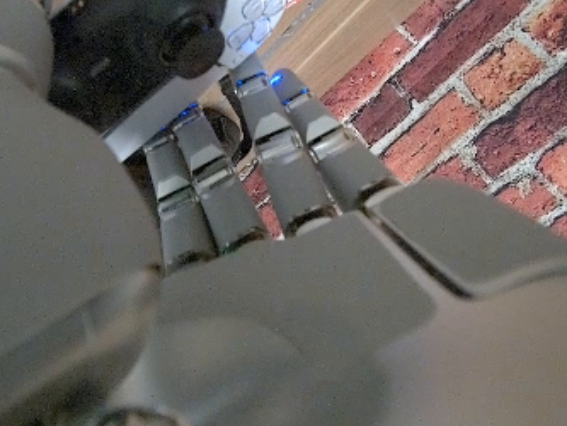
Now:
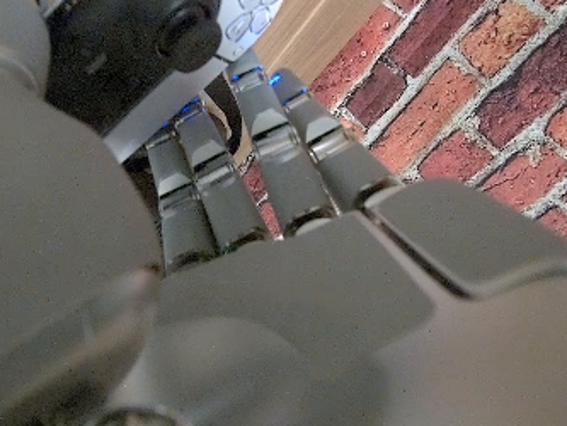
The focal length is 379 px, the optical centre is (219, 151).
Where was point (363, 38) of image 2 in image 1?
[374, 59]
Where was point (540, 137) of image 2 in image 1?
[531, 171]
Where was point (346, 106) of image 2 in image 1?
[352, 122]
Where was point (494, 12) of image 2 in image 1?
[500, 50]
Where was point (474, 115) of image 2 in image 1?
[472, 143]
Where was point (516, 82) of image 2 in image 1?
[514, 118]
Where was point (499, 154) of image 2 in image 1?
[492, 183]
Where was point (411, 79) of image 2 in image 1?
[416, 103]
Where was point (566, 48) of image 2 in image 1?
[563, 91]
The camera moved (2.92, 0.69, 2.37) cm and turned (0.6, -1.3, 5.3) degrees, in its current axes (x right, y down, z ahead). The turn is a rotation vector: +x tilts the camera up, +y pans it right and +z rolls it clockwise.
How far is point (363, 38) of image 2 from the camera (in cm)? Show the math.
In image 1: (374, 59)
Lens distortion: small, but non-square pixels can throw off triangulation
Depth by eye ≈ 58.0 cm
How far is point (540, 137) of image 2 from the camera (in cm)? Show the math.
In image 1: (531, 171)
Lens distortion: small
Without the rotation = (531, 171) rotated by (-0.6, 1.3, -5.3) degrees = (546, 146)
Shift in y = 146 − 137 = 9 px, too small to triangulate
Depth by eye ≈ 47.6 cm
